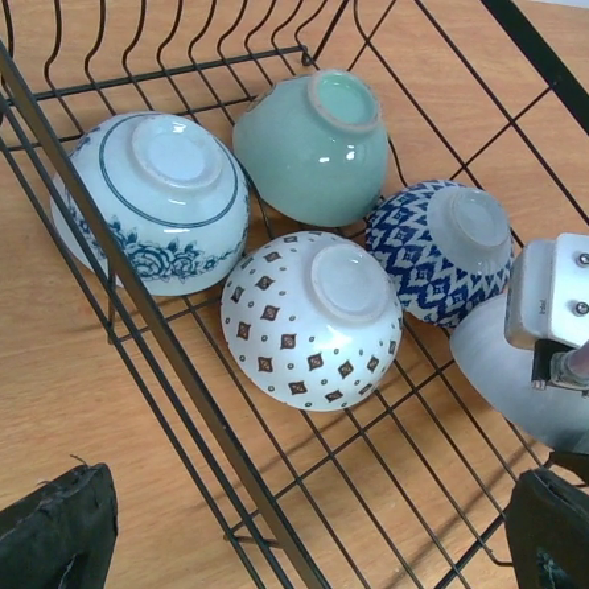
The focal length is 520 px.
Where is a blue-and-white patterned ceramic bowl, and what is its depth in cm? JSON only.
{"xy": [439, 237], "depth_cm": 33.8}
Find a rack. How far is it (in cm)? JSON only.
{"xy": [359, 514], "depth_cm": 31.8}
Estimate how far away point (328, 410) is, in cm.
30.0
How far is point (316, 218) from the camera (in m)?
0.347
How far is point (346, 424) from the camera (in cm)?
33.7
